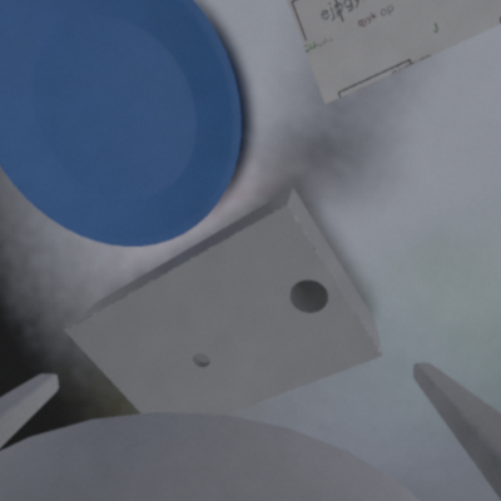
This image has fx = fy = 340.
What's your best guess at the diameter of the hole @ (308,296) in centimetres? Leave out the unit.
2
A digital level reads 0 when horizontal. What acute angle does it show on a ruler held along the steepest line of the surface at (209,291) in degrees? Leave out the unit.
0
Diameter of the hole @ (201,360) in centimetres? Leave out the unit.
1
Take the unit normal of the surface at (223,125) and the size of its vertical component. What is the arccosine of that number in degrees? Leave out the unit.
24
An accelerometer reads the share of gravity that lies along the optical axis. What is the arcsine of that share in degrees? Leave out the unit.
62
